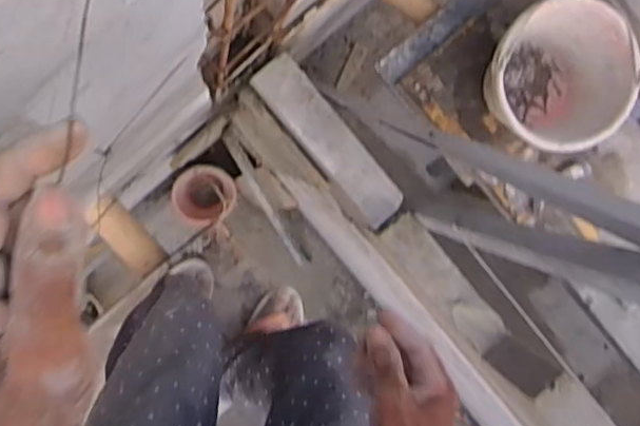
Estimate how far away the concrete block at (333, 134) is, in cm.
110.5
